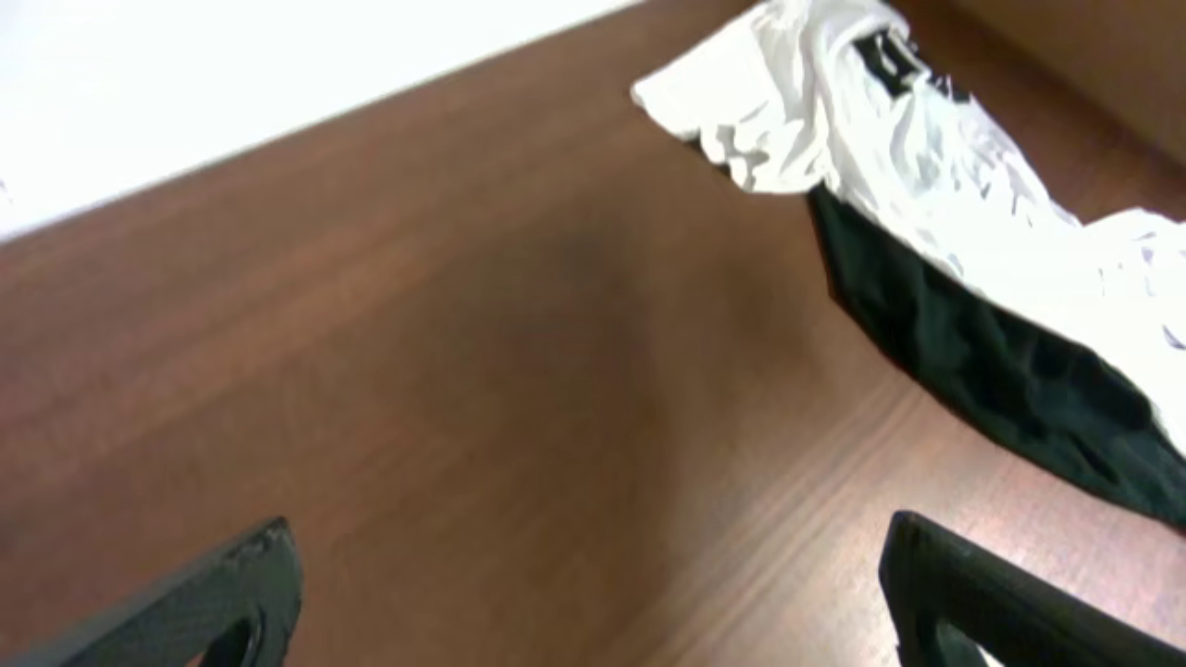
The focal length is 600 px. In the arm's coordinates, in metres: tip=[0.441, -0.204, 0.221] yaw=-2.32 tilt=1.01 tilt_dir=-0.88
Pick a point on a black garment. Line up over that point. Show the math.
Black garment: pixel (1027, 386)
Spot straight below the gripper: (499, 643)
Error right in the picture ≈ 0.349 m
Error up in the picture ≈ 0.162 m
Picture right, in the arm's axes = (cos(yaw), sin(yaw)) = (cos(-2.32), sin(-2.32)) = (-0.681, -0.732)
Picture up, in the arm's axes = (-sin(yaw), cos(yaw)) = (0.732, -0.681)
Move = error right · picture right + error up · picture up = 0.349 · (-0.681, -0.732) + 0.162 · (0.732, -0.681) = (-0.119, -0.366) m
New position = tip + move = (0.441, -0.204) + (-0.119, -0.366) = (0.322, -0.570) m
Distance to move = √((-0.119)² + (-0.366)²) = 0.385 m
Lined up already (within 0.02 m)? 0.385 ≥ 0.02, so no
